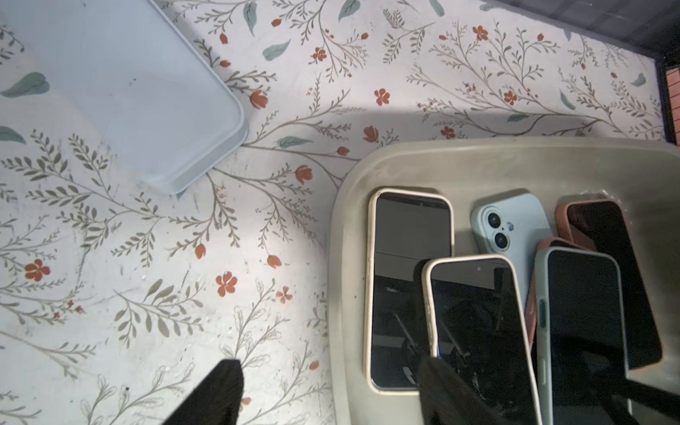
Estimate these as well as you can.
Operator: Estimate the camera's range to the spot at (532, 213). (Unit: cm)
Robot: approximately 26.3 centimeters
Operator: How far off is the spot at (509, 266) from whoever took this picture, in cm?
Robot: approximately 22.6 centimeters
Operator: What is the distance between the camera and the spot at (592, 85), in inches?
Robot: approximately 13.0 inches
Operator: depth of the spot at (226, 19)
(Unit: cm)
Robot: approximately 24.5 centimeters
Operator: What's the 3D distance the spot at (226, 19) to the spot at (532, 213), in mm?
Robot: approximately 332 millimeters
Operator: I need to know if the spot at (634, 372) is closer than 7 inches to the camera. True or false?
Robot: false
